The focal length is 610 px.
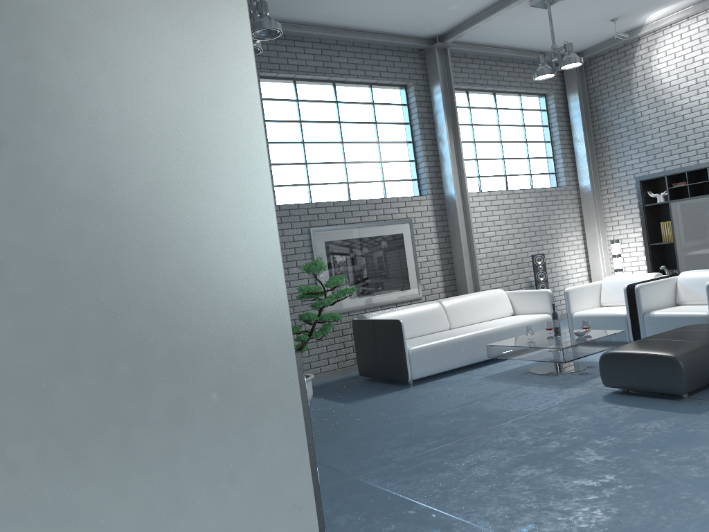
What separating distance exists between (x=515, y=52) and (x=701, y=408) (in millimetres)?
6221

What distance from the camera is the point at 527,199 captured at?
9.02m

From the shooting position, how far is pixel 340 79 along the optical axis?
747 cm

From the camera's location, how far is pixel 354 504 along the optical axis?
3.19m

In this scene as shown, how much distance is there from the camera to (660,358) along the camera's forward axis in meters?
4.28

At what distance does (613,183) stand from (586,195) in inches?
17.2

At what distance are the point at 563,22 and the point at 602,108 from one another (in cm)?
193

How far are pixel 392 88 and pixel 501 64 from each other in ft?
6.40

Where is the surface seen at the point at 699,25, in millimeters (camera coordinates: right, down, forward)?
(4561, -3179, 8114)

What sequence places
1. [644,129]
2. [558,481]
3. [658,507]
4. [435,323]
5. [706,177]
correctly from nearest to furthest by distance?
[658,507] < [558,481] < [435,323] < [706,177] < [644,129]

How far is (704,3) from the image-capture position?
784 centimetres

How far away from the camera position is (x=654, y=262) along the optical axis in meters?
8.46

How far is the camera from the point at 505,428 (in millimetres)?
4163

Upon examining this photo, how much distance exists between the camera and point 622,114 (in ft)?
30.0

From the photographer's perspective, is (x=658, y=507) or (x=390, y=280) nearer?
(x=658, y=507)

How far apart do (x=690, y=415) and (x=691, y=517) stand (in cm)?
152

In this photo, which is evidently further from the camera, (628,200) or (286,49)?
(628,200)

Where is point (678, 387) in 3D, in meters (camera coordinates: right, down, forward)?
(2.22, 0.83, 4.20)

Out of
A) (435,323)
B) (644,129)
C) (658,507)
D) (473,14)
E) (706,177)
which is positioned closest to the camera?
(658,507)

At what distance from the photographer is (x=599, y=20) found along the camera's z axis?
26.6 feet

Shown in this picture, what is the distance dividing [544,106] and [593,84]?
2.58ft

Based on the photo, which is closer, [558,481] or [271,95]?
[558,481]

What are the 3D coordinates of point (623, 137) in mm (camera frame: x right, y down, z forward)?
(4021, -1920, 9179)
